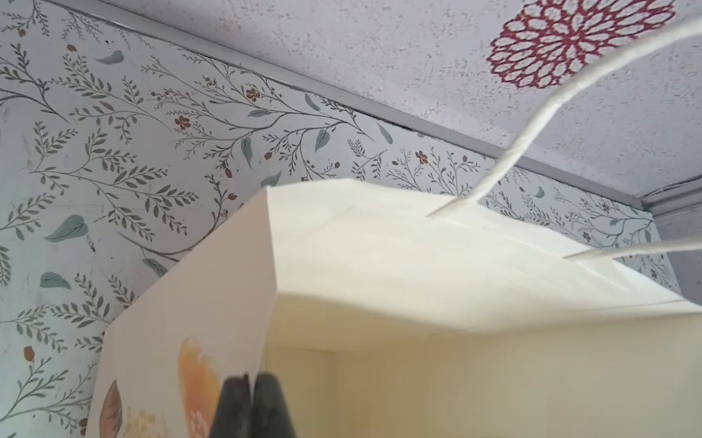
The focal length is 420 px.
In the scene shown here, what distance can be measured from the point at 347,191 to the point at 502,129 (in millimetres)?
621

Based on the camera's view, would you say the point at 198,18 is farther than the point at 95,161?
Yes

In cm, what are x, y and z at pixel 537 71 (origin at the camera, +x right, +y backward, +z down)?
(22.8, -58.2, -17.9)

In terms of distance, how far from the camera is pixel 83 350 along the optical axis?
287mm

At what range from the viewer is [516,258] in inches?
6.90

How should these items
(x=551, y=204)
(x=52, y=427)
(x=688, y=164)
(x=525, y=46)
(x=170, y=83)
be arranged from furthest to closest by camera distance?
(x=688, y=164)
(x=551, y=204)
(x=525, y=46)
(x=170, y=83)
(x=52, y=427)

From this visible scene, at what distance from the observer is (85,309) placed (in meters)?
0.29

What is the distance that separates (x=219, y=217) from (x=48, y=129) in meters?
0.17

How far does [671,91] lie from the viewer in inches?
25.13

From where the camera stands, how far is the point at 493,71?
57.4 cm

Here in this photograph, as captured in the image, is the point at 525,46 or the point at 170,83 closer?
the point at 170,83

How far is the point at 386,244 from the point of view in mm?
162

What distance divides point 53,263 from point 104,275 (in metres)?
0.04

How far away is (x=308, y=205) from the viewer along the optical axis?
129 millimetres

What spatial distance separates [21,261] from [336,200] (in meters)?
0.28

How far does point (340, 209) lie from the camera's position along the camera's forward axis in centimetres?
13.5

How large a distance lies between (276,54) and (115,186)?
259 millimetres

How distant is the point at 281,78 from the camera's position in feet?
1.58

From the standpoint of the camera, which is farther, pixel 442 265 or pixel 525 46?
pixel 525 46

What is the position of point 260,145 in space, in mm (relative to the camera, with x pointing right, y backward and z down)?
(-98, -432, -73)

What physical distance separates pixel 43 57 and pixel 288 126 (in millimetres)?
255

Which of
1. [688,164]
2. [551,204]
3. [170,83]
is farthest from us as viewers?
[688,164]

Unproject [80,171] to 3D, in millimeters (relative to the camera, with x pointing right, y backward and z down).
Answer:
(-230, -316, -36)
